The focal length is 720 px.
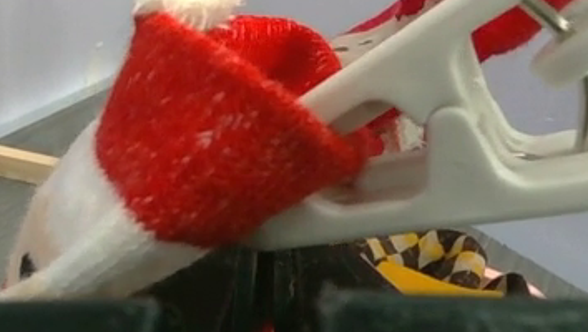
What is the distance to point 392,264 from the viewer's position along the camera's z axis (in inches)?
19.54

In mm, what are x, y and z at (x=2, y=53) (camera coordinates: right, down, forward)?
(-266, -102, 639)

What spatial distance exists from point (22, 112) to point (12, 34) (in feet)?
0.30

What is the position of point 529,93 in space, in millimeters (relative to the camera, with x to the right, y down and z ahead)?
(230, -72, 703)

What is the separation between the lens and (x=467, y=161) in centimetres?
8.2

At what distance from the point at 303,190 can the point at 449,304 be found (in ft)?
0.17

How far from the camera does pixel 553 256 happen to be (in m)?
0.76

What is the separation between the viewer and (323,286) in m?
0.09

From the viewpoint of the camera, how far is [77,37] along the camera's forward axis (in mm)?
724

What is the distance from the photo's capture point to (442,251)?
0.55 meters

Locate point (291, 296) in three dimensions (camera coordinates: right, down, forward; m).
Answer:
(0.000, 0.015, 0.085)

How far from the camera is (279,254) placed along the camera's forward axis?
0.317 ft

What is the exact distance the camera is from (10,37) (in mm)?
636

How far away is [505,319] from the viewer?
0.04 metres

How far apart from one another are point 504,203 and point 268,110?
29 mm

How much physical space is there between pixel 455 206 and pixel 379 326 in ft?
0.17
